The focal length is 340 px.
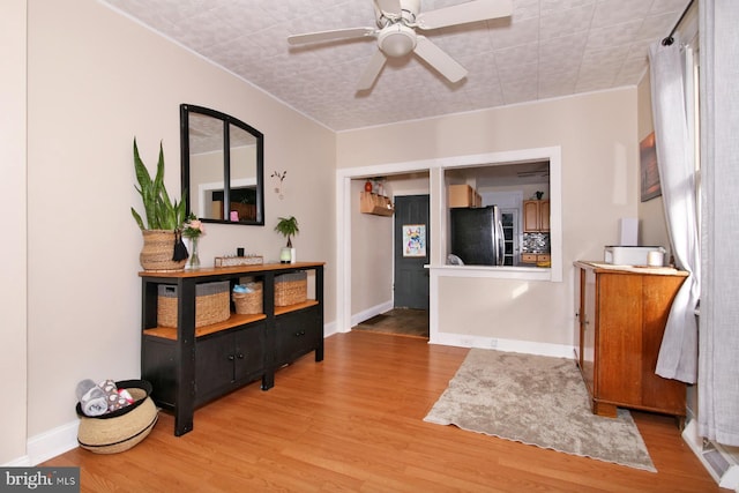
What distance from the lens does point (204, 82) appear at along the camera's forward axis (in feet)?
8.74

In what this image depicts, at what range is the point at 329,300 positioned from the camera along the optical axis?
14.0 feet

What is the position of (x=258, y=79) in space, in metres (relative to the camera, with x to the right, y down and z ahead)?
(-0.99, -1.48, 3.00)

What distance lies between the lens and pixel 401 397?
8.19 feet

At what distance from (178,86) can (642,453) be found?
3.71 m

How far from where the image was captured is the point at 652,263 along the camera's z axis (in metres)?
2.22

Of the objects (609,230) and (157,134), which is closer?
(157,134)

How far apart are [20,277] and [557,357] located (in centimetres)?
404

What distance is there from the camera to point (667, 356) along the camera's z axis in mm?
1886

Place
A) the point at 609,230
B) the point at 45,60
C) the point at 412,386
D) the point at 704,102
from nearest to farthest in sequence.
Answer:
1. the point at 704,102
2. the point at 45,60
3. the point at 412,386
4. the point at 609,230

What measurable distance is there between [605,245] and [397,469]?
2803 millimetres

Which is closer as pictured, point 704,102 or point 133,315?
point 704,102

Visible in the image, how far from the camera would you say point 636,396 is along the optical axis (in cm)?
209

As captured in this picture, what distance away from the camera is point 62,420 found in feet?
6.05

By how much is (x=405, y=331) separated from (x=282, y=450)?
107 inches

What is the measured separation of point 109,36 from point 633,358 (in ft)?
12.4

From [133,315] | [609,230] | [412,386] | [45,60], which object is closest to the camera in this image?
[45,60]

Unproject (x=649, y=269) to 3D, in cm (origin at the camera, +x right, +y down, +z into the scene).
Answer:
(169, 14, 204)

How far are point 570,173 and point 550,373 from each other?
1.91 m

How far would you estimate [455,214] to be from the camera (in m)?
4.37

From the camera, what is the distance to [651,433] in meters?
2.01

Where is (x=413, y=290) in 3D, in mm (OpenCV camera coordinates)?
(783, 773, 5957)

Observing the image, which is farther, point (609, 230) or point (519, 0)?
point (609, 230)
